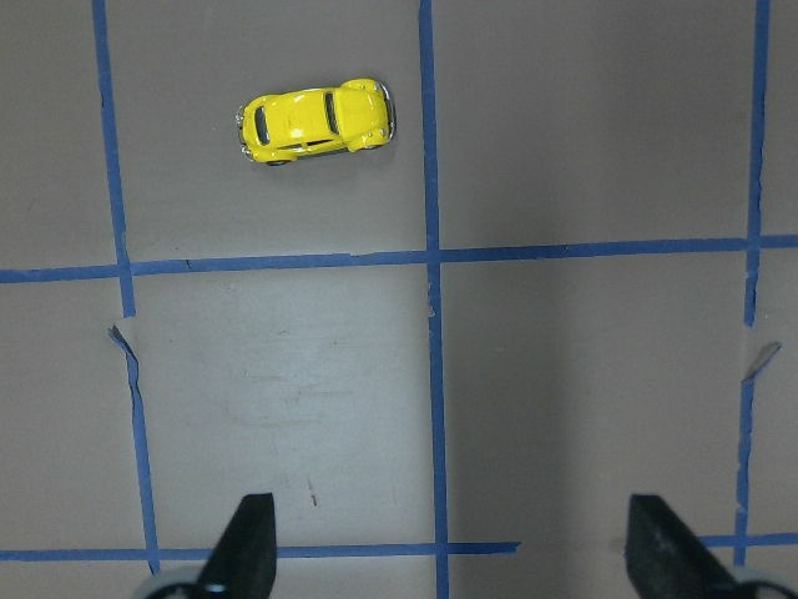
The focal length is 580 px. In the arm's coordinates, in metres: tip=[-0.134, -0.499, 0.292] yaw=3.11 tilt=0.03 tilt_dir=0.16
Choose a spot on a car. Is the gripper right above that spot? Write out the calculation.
Car: at (350, 117)
Where the gripper would land: (431, 334)
Gap right in the image ~ -0.056 m
Gap up in the image ~ 0.157 m
Image right, in the arm's axes = (cos(yaw), sin(yaw)) = (cos(3.11), sin(3.11)) = (-1.000, 0.032)
Image up, in the arm's axes = (-sin(yaw), cos(yaw)) = (-0.032, -1.000)
Move = gap right * image right + gap up * image up = -0.056 * (-1.000, 0.032) + 0.157 * (-0.032, -1.000) = (0.051, -0.159) m
New position = tip + move = (-0.134, -0.499) + (0.051, -0.159) = (-0.083, -0.658) m
Length of the move = sqrt(0.051**2 + (-0.159)**2) = 0.167 m
Lined up (within 0.02 m)? 0.167 >= 0.02, so no
